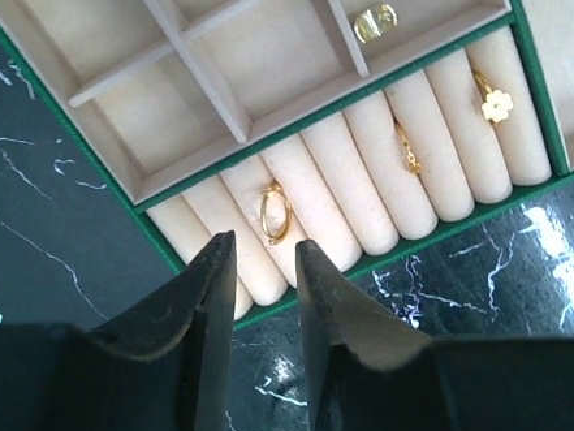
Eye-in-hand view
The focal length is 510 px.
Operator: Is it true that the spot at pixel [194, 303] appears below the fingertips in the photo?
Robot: yes
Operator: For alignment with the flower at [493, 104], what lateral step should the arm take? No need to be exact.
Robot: 8 centimetres right
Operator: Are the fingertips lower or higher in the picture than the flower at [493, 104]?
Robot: lower
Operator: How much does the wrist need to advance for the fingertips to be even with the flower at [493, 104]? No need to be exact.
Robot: 5 centimetres
